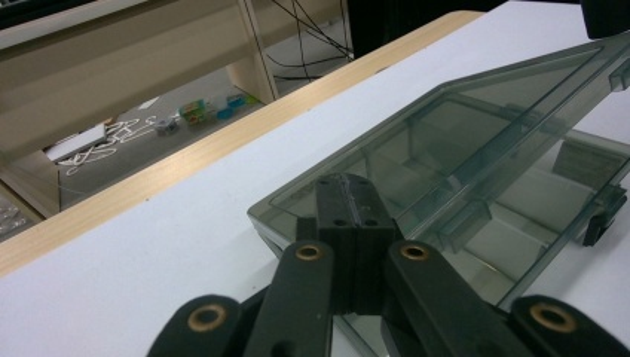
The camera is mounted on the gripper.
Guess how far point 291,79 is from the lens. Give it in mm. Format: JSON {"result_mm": 2008}
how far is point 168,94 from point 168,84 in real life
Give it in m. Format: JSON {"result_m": 0.900}
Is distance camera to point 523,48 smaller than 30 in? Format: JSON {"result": true}
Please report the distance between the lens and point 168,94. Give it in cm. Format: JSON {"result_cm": 226.4}
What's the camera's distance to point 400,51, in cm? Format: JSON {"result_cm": 51.1}
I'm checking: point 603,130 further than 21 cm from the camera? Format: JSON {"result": true}
